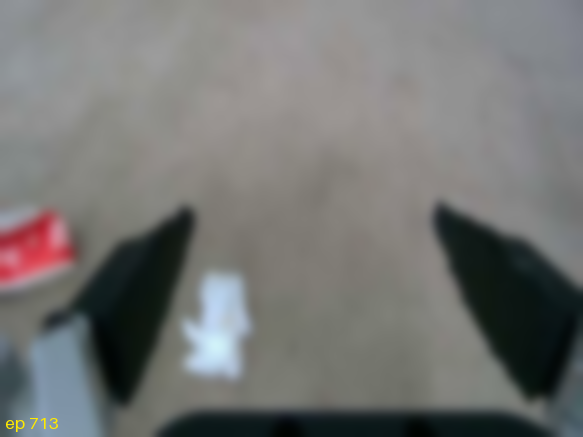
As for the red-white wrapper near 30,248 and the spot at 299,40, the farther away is the spot at 299,40.
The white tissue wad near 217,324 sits 15.8in from the camera.
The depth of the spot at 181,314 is 17.0in.
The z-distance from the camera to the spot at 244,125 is 24.4in.
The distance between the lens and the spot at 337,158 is 22.4in.
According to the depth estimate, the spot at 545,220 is 19.2in from the camera.
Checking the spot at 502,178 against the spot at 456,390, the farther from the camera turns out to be the spot at 502,178.
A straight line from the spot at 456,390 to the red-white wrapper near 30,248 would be 25.1in long.
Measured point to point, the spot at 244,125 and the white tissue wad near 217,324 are 13.2in apart.
